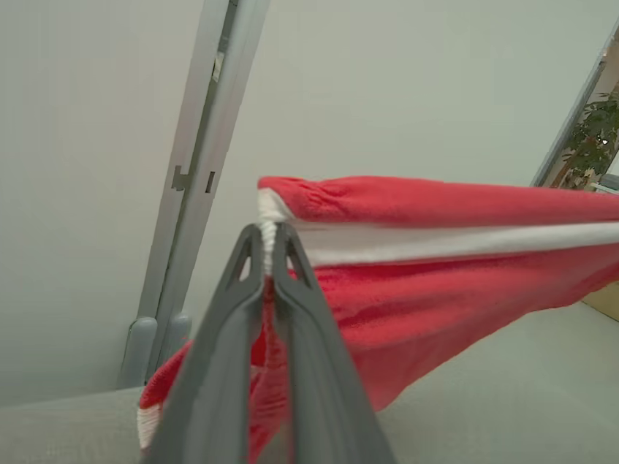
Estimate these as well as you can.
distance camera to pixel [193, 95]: 44.0 centimeters
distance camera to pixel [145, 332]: 55.8 centimeters
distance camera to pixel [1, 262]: 38.9 centimeters
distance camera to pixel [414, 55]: 61.8 centimeters
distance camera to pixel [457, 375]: 50.5 centimeters
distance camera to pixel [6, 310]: 41.8 centimeters
